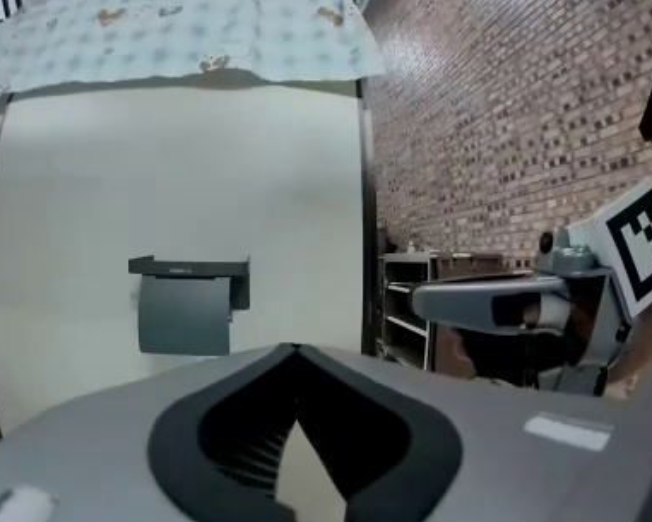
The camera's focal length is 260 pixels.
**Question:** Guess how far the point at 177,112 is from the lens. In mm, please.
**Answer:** 344

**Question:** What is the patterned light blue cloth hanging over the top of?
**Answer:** The patterned cloth hangs over the top of a large, pale, flat panel.

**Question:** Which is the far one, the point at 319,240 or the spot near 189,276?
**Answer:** point at 319,240

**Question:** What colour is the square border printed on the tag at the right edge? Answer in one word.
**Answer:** Black

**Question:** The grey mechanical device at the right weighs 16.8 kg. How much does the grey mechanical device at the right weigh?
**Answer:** The grey mechanical device at the right weighs 16.8 kg.

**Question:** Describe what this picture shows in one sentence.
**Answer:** A dark gripper at the bottom faces a pale panel with a grey box-like fixture on it, with a patterned cloth above, a brick-patterned surface and shelves to the right, and a grey mechanical device with a black-and-white tag at the right edge.

